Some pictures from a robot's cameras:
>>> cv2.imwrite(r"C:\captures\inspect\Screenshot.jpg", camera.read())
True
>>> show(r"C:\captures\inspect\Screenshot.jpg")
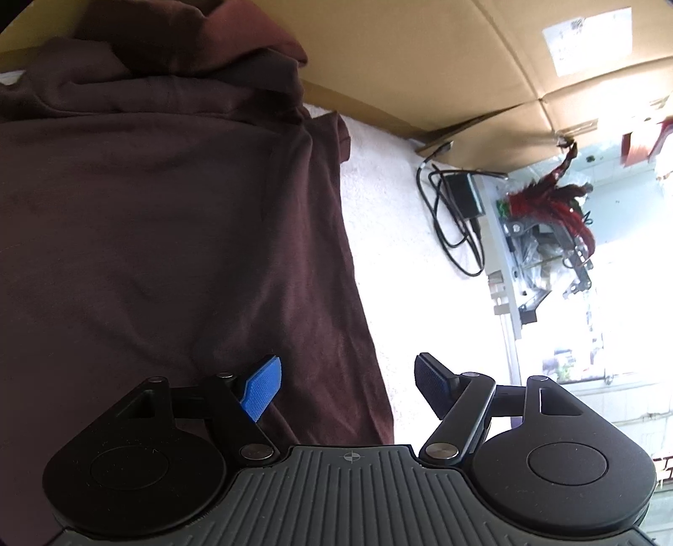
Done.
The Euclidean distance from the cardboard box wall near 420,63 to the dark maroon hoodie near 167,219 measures 8.3 in.
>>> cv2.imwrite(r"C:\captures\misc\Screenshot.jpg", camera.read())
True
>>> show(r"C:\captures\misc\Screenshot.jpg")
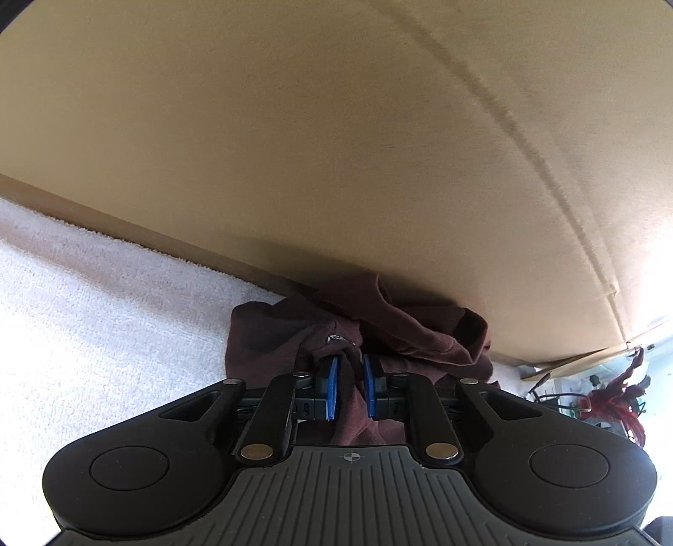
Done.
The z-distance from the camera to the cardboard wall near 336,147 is 3.5 in.
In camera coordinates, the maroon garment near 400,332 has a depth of 6.5 in.
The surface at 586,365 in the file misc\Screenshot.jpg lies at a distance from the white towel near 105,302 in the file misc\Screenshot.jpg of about 24.0 in.
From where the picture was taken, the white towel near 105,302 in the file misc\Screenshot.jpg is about 5.1 in away.
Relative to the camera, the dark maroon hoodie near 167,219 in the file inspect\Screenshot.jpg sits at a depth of 5.7 in.
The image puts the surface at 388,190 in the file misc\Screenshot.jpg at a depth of 4.1 in.
